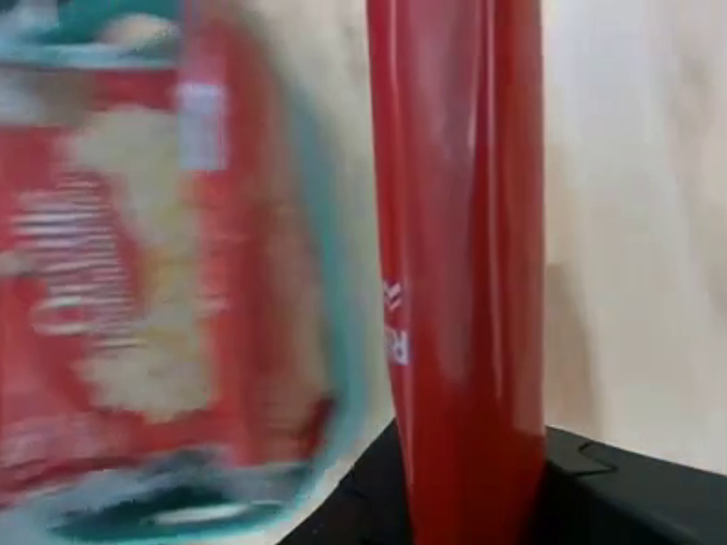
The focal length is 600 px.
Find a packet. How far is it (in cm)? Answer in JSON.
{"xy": [452, 290], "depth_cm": 5.8}
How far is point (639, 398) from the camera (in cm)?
23.5
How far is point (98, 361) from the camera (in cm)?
21.3
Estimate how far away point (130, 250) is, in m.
0.215
